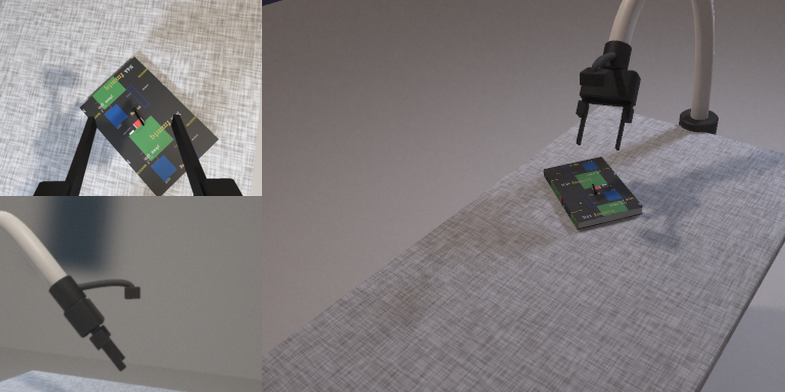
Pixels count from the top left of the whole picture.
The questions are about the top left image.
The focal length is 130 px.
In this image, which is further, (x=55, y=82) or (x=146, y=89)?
(x=55, y=82)

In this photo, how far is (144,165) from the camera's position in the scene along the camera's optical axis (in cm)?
21.3

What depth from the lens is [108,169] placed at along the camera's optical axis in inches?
9.18

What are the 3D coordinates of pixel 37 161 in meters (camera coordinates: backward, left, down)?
(-0.244, 0.174, 0.117)

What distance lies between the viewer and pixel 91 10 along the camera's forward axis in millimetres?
273

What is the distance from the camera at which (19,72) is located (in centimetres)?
26.7

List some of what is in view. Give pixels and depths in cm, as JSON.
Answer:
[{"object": "book", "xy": [156, 133], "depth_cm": 21.8}, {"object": "bolt", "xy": [138, 116], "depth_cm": 21.8}]

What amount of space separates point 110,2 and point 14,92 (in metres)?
0.265

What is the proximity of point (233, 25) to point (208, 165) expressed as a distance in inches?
10.24

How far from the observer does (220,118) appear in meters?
0.230

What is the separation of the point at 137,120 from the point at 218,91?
0.512ft

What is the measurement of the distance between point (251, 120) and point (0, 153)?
1.511ft

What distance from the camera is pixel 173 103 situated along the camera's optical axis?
0.222m

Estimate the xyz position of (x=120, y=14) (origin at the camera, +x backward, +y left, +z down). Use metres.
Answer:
(-0.267, 0.022, -0.169)

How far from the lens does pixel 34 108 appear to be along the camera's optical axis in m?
0.256

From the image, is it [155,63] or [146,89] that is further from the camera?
[155,63]

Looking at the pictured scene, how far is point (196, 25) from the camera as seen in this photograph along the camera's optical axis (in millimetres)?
253
